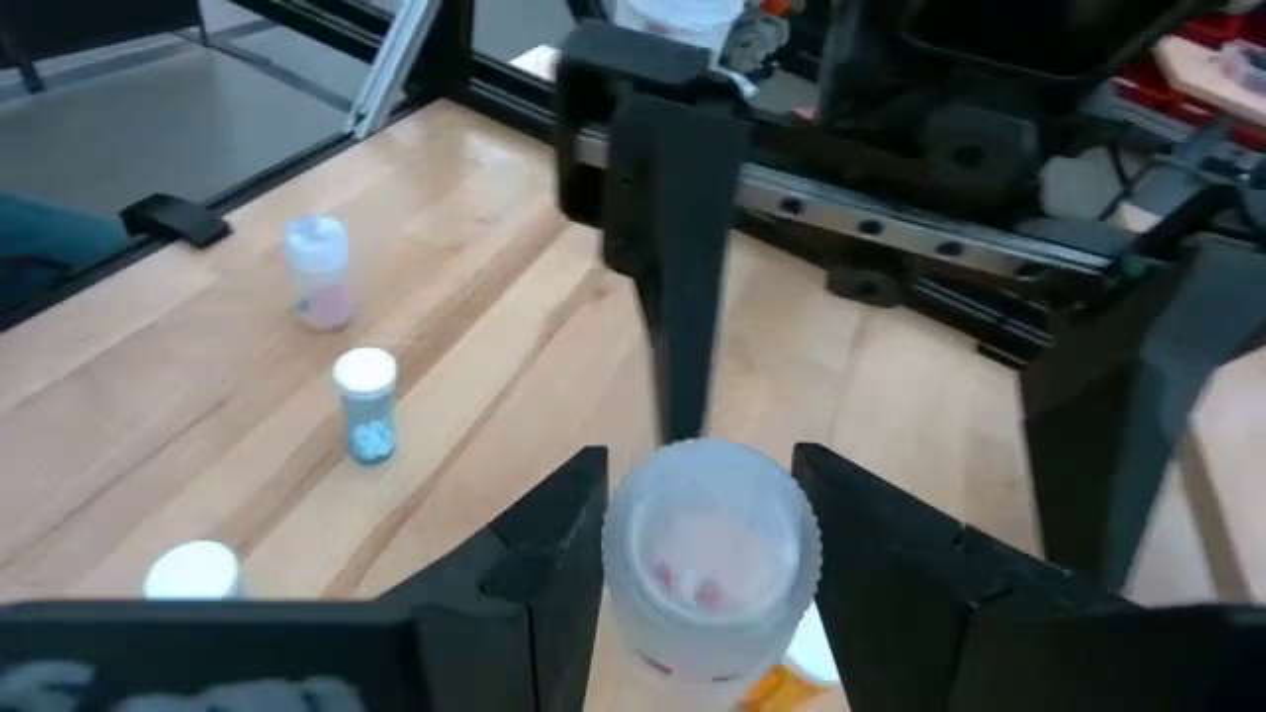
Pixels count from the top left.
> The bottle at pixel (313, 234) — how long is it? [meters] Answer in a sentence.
Measured end to end, the bottle at pixel (313, 234) is approximately 0.064 m.
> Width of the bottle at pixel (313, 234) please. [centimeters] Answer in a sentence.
A gripper closing on the bottle at pixel (313, 234) needs an opening of about 2.8 cm.
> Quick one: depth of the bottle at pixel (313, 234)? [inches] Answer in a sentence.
The estimated depth of the bottle at pixel (313, 234) from the camera is 13.3 in.
